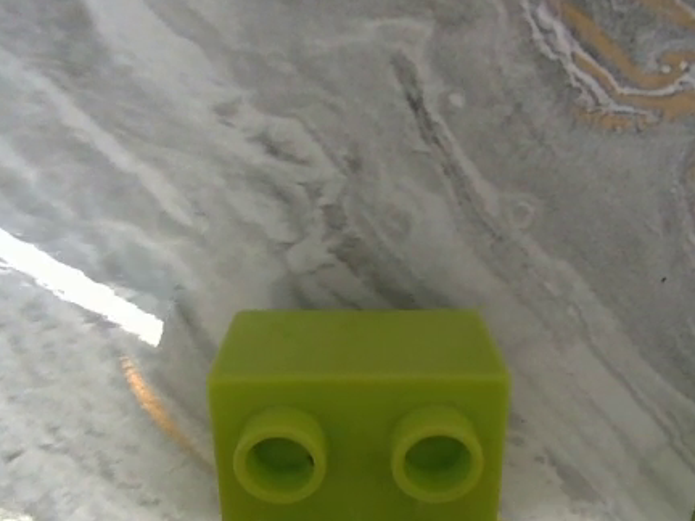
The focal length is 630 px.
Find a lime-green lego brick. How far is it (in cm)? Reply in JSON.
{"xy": [353, 385], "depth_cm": 6.6}
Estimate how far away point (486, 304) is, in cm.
8.8
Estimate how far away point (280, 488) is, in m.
0.07
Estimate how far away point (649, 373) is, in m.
0.09
